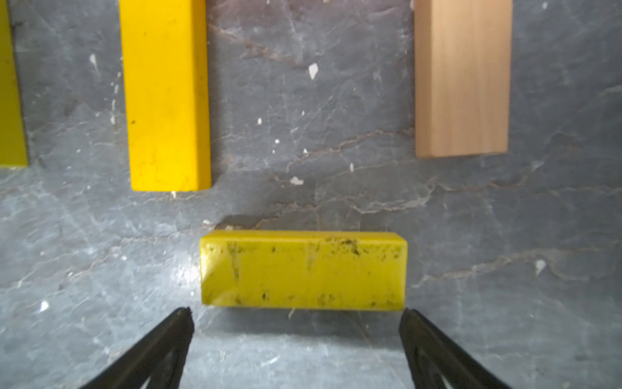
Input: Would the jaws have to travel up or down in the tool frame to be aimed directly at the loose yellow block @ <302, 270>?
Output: Up.
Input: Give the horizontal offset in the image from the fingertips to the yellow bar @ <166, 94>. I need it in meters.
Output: 0.055m left.
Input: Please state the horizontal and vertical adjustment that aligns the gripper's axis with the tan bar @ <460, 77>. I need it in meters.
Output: 0.062m right; 0.088m up.
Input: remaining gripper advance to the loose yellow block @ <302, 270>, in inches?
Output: 0.2in.
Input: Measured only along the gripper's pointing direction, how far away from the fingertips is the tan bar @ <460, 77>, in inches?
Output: 1.3in.
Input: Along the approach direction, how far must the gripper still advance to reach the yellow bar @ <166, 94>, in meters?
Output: 0.034m.
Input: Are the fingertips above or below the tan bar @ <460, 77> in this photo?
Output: Below.
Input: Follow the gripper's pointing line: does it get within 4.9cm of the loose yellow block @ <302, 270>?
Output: Yes.
